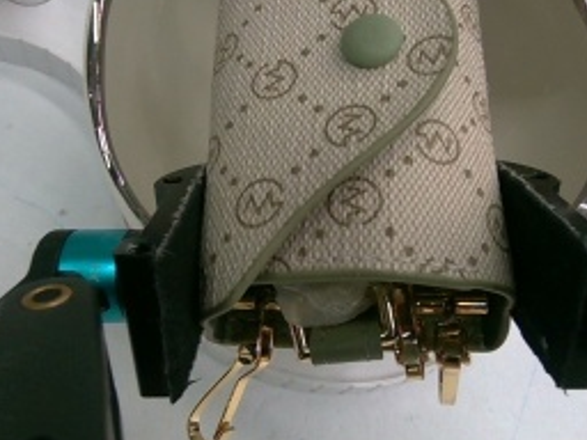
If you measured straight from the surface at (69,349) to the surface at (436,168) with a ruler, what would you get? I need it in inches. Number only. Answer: 2.4
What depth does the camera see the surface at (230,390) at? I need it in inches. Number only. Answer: 6.6
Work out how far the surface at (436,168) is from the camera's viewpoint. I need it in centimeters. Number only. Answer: 8.4
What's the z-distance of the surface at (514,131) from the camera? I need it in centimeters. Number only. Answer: 16.7
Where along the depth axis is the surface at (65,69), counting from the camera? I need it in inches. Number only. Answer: 7.7
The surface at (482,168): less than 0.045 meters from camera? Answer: nope
